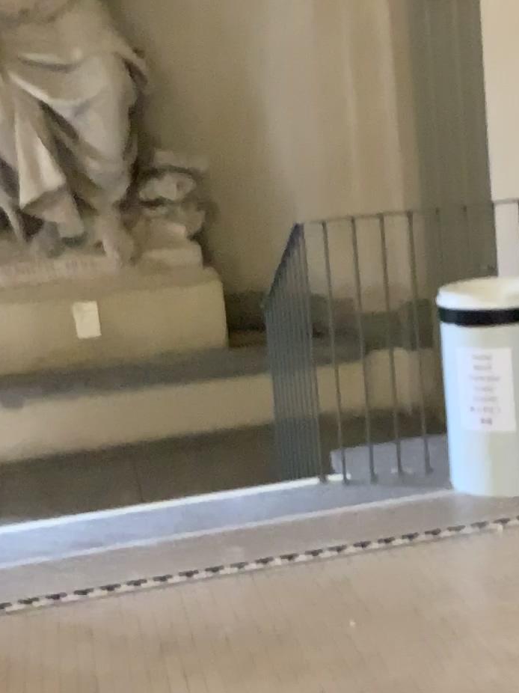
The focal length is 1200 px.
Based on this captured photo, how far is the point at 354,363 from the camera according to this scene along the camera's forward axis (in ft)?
14.9

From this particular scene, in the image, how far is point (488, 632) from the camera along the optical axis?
3121mm

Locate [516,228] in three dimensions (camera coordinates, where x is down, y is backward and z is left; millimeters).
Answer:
(-440, -4395, -956)

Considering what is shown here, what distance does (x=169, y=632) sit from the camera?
335 centimetres

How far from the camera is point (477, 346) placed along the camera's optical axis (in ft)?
13.4

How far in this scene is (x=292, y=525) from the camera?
405 centimetres

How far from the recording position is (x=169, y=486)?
4912 mm

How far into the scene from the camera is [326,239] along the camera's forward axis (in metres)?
4.42

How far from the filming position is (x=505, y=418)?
13.4 feet

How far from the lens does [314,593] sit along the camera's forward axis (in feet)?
11.6
